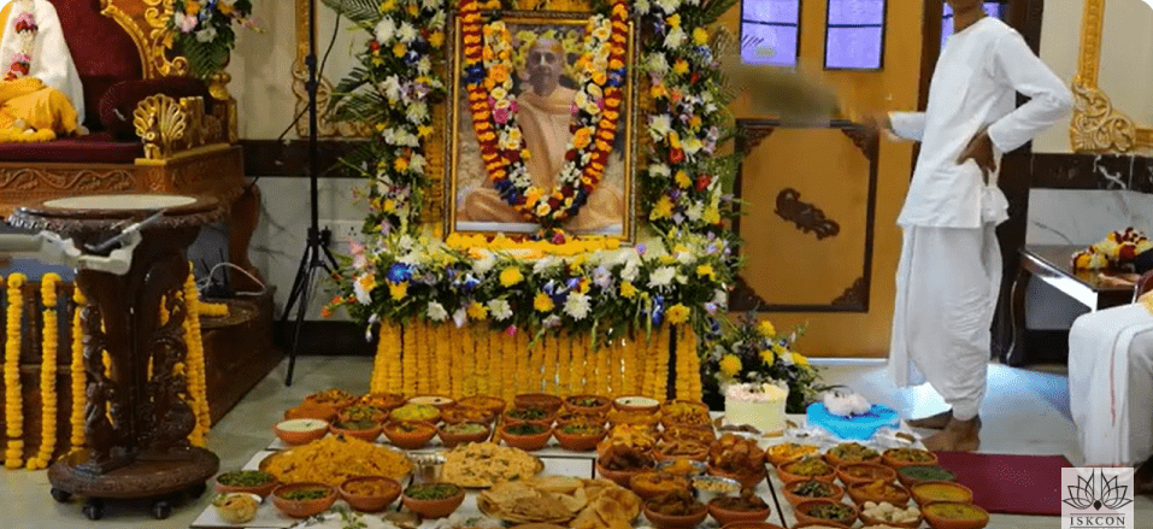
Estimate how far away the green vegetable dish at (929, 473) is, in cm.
346.9
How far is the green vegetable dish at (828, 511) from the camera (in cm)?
315.4
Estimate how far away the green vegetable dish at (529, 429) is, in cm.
373.4
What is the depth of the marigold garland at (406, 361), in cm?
532.8
